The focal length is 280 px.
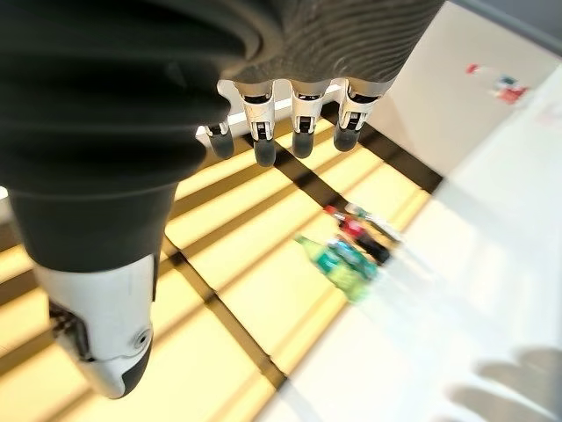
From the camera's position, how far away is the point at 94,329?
82mm

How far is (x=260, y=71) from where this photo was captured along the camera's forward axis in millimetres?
87

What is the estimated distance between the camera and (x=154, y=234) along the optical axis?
0.250ft

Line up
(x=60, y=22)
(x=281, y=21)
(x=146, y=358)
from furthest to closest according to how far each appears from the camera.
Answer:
1. (x=146, y=358)
2. (x=281, y=21)
3. (x=60, y=22)

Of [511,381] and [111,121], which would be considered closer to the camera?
[111,121]

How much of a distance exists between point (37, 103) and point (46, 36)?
0.011 metres

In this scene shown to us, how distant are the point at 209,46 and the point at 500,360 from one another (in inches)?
9.22

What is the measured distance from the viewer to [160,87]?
0.162 ft

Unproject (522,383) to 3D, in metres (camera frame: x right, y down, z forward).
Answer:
(0.143, 0.089, 0.154)

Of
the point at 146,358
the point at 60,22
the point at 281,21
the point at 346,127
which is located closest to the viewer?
the point at 60,22

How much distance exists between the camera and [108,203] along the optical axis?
0.059m

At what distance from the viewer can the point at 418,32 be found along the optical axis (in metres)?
0.077

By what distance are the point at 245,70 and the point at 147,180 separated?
0.163 ft

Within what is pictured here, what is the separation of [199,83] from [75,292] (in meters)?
0.060

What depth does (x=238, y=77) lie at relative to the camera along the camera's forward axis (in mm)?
89

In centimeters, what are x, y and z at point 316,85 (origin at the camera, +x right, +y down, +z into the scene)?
(1.8, -4.9, 9.9)

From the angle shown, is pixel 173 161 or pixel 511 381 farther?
pixel 511 381

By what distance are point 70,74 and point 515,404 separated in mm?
230

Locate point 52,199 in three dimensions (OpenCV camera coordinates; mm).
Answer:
(-41, -5, 54)

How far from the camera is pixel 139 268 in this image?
77 mm

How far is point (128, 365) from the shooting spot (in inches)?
3.92

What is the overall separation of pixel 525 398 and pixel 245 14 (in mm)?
215

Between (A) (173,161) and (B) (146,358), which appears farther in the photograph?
(B) (146,358)
